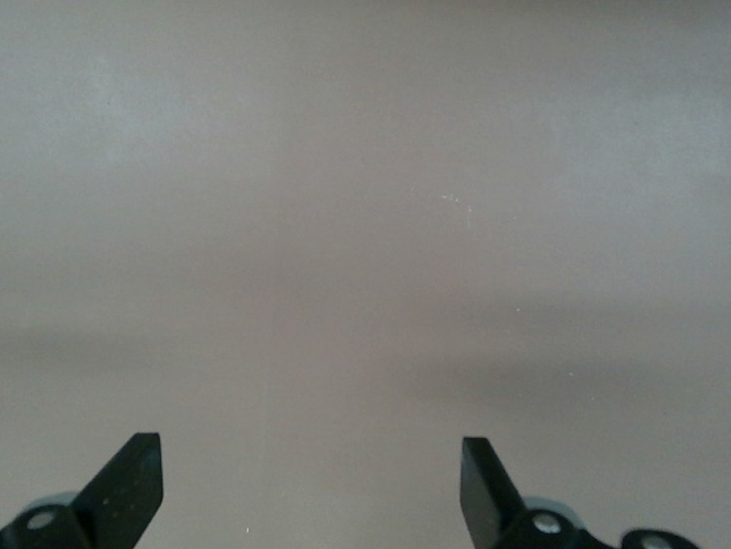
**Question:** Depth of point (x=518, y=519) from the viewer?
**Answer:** About 109 mm.

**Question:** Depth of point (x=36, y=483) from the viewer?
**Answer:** About 596 mm.

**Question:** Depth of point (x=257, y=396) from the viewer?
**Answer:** About 591 mm.

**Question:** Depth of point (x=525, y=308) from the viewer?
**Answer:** About 588 mm.

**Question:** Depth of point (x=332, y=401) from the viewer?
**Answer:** About 596 mm.

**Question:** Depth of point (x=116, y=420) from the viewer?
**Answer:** About 588 mm.

